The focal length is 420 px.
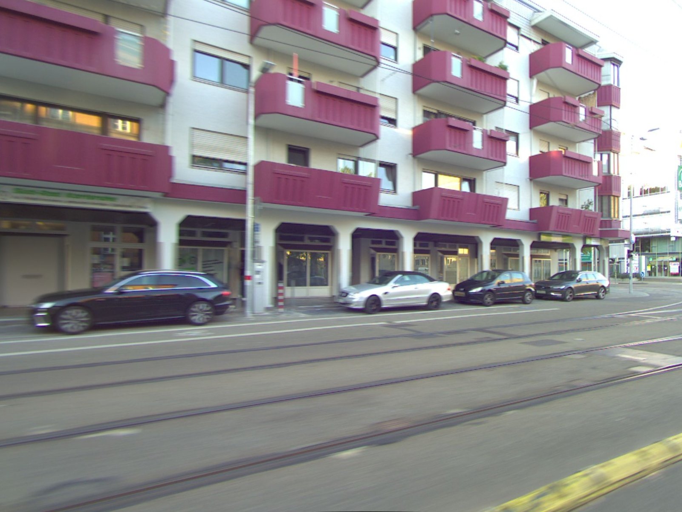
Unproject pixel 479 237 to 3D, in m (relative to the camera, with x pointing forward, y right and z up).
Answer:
(20.66, 6.98, 0.91)

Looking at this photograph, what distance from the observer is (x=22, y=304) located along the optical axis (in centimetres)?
1485

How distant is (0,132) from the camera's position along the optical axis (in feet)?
34.8

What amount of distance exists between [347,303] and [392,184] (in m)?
6.05

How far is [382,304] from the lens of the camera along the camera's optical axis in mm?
14726

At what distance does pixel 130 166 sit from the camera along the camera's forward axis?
12.0 metres

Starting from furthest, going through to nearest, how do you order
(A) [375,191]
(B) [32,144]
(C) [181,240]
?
1. (C) [181,240]
2. (A) [375,191]
3. (B) [32,144]

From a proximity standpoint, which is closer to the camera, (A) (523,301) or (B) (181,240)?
(B) (181,240)

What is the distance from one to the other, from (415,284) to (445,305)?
6.76 feet

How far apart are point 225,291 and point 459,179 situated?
12914mm

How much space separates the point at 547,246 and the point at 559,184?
6.72 metres

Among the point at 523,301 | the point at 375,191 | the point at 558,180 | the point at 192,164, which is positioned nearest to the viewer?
the point at 192,164

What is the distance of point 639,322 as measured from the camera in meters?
11.0

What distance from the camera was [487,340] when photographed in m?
8.45

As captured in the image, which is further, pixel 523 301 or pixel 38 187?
pixel 523 301

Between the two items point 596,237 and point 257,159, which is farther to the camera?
point 596,237

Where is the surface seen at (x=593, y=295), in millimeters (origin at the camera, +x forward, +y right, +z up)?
(21631, 13619, -2015)

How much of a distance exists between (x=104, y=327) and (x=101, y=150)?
14.7 feet

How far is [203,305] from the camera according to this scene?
39.6ft

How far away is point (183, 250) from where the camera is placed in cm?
1743

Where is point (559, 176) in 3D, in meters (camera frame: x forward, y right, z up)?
(22.25, 11.99, 4.16)

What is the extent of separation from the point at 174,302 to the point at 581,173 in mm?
21519

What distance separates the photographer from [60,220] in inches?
619
